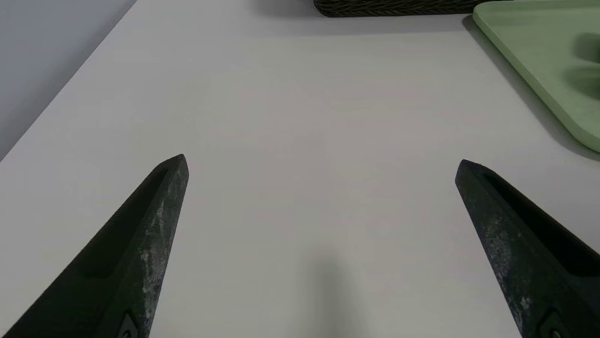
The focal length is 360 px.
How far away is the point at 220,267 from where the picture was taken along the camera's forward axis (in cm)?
19.8

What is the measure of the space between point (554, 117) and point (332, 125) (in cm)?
17.5

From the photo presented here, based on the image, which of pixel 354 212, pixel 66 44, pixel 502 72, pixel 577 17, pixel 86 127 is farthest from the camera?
pixel 577 17

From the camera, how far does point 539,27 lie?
1.322 ft

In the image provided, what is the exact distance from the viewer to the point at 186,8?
19.10 inches

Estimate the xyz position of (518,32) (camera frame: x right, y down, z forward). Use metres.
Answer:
(0.235, -0.146, 0.395)

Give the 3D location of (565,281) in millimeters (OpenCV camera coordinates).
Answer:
(54, 23, 73)

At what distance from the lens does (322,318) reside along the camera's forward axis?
17.6 cm

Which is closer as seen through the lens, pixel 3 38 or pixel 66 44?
pixel 3 38

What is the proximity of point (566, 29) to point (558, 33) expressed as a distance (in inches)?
0.72

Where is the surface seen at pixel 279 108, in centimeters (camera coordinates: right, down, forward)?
(-1.8, -5.1, 30.8)

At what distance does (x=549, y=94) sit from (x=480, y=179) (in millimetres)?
238

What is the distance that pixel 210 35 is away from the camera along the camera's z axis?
1.380ft

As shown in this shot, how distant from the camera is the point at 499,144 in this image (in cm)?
26.6

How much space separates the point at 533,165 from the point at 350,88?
155 millimetres

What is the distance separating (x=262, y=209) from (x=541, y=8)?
42.5 centimetres

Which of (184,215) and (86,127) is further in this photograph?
(86,127)

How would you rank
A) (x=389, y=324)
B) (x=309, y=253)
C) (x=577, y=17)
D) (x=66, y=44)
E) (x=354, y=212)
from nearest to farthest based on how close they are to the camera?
(x=389, y=324) → (x=309, y=253) → (x=354, y=212) → (x=66, y=44) → (x=577, y=17)

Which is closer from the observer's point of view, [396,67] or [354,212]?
[354,212]

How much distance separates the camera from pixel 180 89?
0.336 m

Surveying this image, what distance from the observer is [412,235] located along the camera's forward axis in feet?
0.690

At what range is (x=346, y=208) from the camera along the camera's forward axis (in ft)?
0.744

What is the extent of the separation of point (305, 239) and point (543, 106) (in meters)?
0.234
